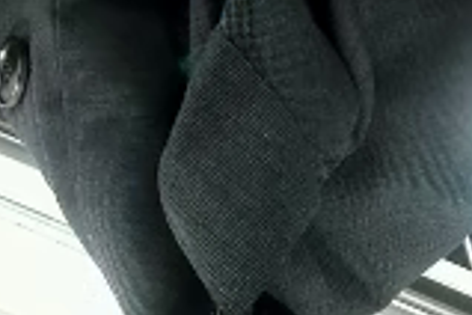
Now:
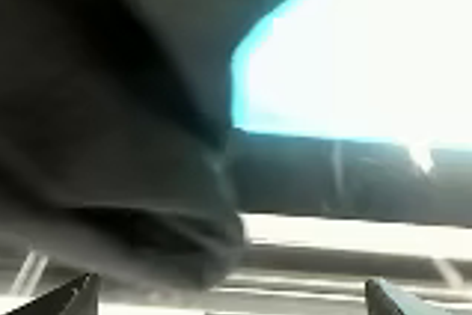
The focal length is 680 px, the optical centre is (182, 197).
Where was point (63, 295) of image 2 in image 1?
on the gripper
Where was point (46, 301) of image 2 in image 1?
on the gripper
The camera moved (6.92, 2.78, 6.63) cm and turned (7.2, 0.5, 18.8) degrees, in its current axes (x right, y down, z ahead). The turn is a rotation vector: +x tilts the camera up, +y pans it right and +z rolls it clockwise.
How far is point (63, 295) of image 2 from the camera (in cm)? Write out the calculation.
In image 1: it moves with the camera, so can't triangulate
Depth ≈ 15.1 cm
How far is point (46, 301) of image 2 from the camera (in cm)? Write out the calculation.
In image 1: it moves with the camera, so can't triangulate
Depth ≈ 14.5 cm
